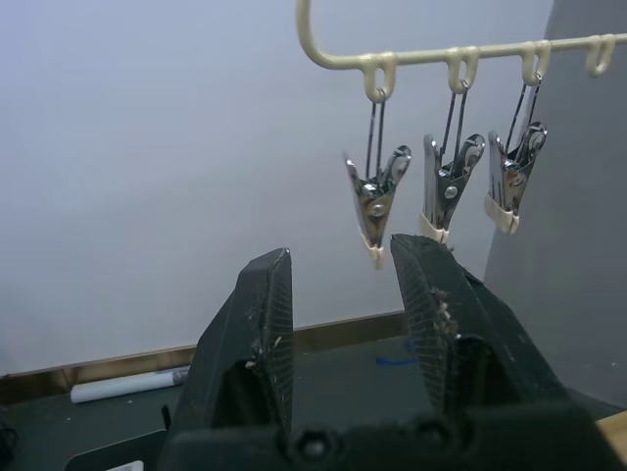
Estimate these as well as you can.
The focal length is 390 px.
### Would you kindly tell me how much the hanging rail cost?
I'm sorry, but I can't tell the rail's price from a photo.

### Guess how far the spot at column 437, row 314 is from the lens. Report lengths in inches. Just the number.
2.8

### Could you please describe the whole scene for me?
Three shiny metal clips with pale tips hang from a cream-coloured rail in front of a plain, light wall. The dark jaws of a gripper reach up from the bottom of the view. Behind them is a dark surface with a white cylindrical object on the left and a small blue item near the middle.

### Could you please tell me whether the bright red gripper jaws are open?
The gripper jaws are open, but they are black or dark grey rather than bright red.

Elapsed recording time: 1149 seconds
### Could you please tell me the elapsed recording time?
The elapsed recording time is 1149 seconds.

